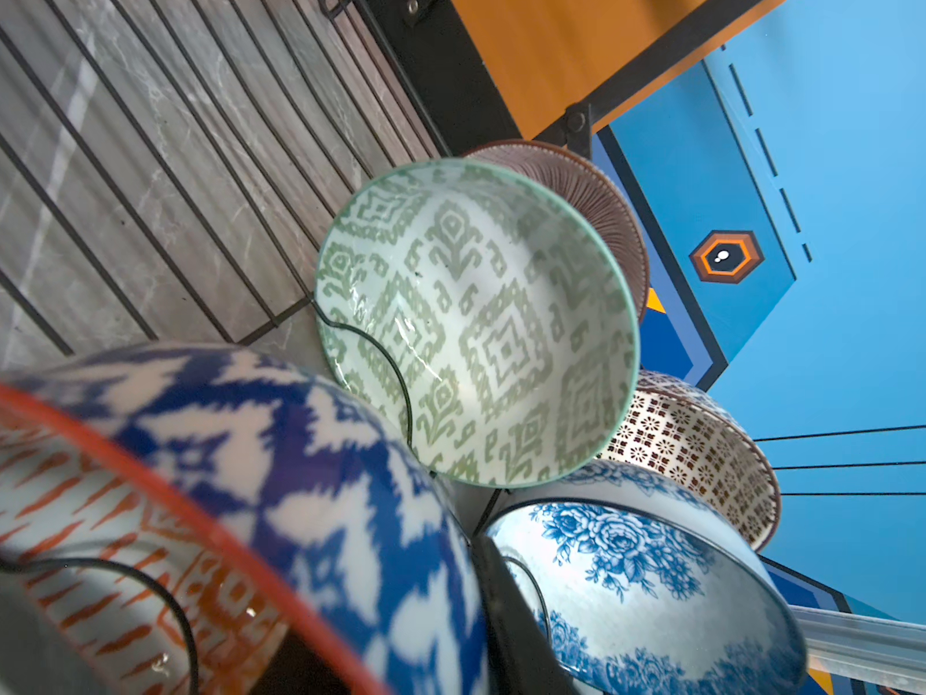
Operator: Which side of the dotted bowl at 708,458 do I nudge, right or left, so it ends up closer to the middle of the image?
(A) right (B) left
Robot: A
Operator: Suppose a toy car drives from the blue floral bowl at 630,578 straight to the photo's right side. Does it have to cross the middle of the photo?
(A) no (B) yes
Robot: A
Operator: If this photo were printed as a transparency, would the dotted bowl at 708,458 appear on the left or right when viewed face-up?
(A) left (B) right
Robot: B
